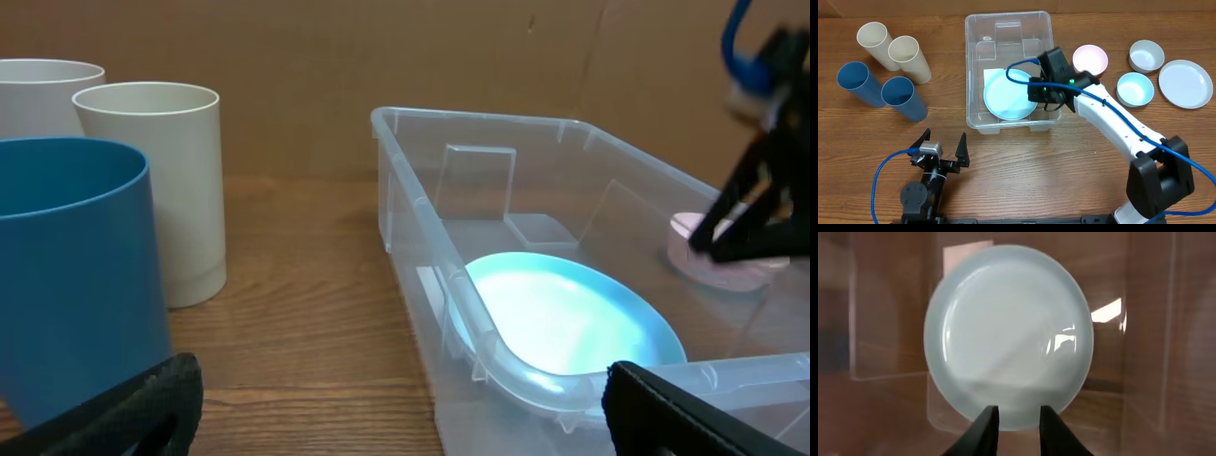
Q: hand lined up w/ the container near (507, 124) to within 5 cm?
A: no
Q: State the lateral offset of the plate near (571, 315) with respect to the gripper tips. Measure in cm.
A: 14.5 to the right
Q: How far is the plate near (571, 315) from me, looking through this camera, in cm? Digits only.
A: 36.1
